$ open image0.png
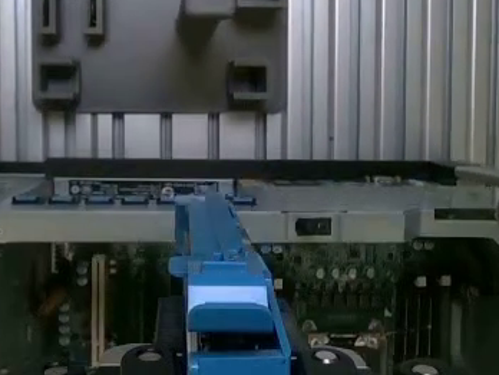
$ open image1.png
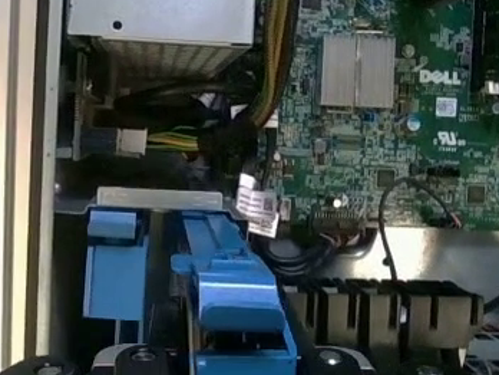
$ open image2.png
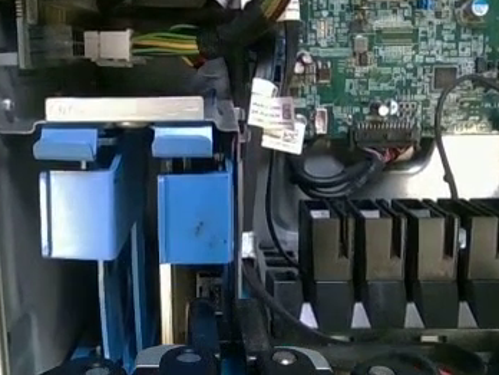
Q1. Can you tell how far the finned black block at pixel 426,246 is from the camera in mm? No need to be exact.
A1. 235 mm, roughly.

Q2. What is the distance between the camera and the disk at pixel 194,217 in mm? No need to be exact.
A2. Around 162 mm.

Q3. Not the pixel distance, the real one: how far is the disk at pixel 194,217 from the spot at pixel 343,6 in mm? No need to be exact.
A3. 169 mm

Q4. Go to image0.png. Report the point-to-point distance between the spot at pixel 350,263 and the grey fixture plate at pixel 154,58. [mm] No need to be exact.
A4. It comes to 231 mm.

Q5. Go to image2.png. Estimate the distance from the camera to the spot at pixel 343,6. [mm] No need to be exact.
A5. Looks like 283 mm.

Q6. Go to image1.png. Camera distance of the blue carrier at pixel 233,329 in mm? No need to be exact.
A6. Approximately 123 mm.

